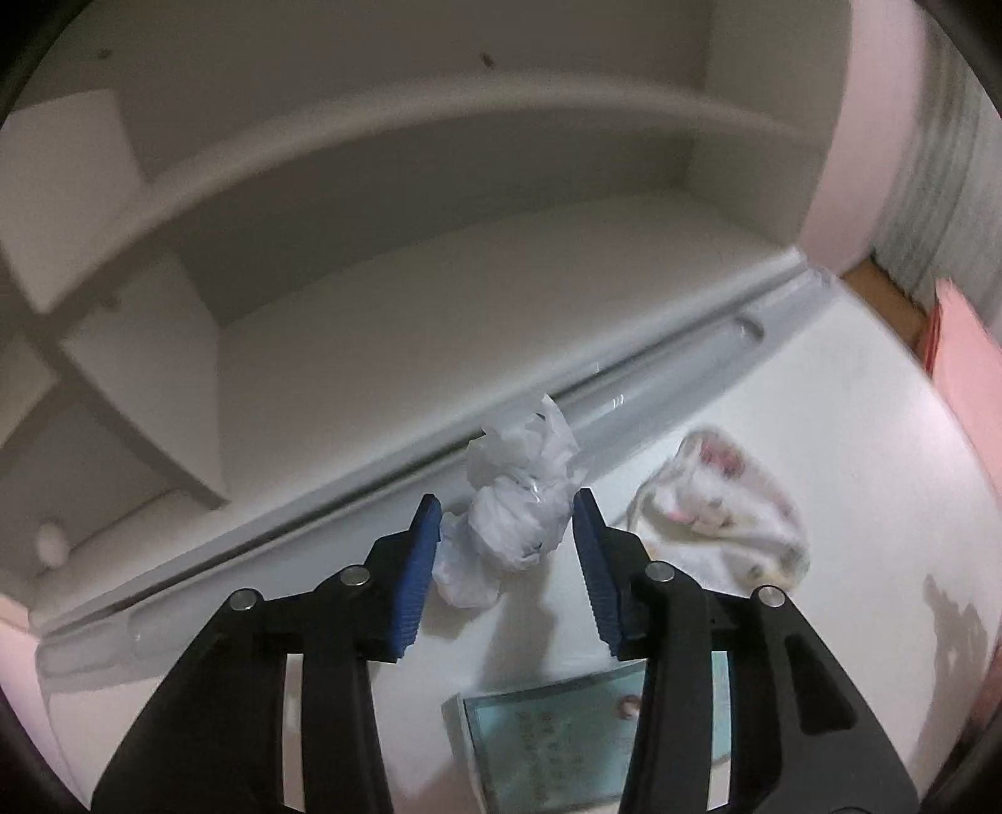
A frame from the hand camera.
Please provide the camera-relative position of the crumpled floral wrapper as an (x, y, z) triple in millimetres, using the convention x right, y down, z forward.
95, 49, 143

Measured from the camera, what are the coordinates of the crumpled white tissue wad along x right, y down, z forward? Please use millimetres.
3, 28, 106

